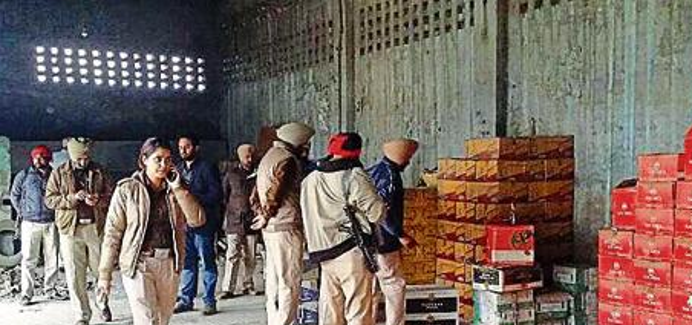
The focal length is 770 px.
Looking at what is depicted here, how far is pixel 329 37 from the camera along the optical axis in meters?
10.7

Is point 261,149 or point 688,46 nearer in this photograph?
point 688,46

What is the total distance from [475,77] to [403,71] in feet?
4.83

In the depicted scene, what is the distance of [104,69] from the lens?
13.0 meters

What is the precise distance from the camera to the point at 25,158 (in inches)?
456

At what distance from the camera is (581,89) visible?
663cm

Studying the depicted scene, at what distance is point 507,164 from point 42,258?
6410 millimetres

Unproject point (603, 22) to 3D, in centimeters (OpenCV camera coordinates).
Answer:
(212, -115, 643)

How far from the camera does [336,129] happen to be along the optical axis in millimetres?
10548

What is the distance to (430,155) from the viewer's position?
28.4 ft

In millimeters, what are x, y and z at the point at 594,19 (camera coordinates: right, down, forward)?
(2074, -1193, 6509)

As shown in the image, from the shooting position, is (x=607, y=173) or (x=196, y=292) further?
(x=196, y=292)

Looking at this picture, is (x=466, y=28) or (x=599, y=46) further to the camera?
(x=466, y=28)

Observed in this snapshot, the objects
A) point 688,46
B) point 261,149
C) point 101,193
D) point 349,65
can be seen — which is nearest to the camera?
point 688,46

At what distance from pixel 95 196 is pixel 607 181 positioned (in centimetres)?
442

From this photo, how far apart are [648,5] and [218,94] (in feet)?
30.7

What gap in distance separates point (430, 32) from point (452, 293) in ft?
11.5

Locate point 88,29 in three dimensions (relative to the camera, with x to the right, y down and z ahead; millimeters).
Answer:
(-4297, -2205, 12857)

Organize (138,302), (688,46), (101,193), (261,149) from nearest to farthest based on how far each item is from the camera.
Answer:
(138,302)
(688,46)
(101,193)
(261,149)

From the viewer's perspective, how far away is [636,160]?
241 inches

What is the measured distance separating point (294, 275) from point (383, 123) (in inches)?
156

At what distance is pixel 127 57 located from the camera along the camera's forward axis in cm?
1321

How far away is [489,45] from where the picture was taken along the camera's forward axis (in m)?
7.58
